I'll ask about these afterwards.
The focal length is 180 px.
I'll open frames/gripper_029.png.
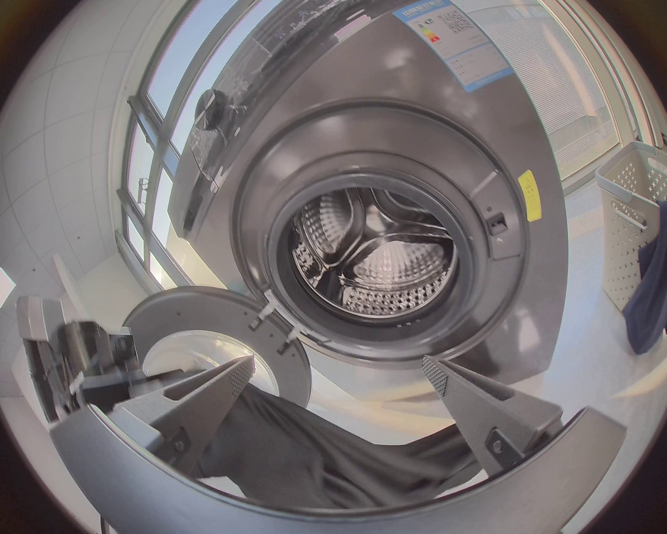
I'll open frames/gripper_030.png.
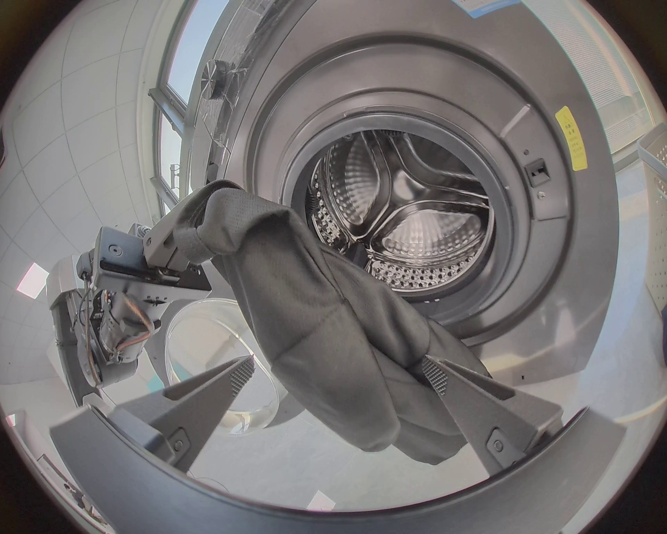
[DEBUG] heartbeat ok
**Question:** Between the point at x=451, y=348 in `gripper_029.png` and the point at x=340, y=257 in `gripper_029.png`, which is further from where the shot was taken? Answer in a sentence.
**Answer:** The point at x=340, y=257 in `gripper_029.png` is farther.

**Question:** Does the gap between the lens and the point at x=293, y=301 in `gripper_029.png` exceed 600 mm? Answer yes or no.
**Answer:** No

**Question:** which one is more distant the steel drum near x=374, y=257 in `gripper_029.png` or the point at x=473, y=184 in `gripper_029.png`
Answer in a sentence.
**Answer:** The steel drum near x=374, y=257 in `gripper_029.png` is the more distant one.

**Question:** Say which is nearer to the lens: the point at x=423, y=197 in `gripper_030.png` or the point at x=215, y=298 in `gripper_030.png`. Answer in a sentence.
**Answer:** The point at x=215, y=298 in `gripper_030.png` is nearer the lens.

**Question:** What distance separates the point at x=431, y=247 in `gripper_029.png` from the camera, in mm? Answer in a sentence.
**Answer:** It's roughly 488 mm from the lens.

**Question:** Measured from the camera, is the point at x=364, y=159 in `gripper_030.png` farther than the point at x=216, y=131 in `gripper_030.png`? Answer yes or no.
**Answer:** Yes

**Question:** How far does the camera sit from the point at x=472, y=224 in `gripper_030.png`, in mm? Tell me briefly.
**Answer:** Looks like 393 mm.

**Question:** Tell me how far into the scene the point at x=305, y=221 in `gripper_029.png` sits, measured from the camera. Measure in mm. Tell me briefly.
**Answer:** Looks like 578 mm.

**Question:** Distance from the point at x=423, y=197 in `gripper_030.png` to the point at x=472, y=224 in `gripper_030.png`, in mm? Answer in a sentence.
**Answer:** It's about 149 mm.

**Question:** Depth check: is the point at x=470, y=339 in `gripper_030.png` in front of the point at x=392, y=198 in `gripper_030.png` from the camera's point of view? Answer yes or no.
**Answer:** Yes

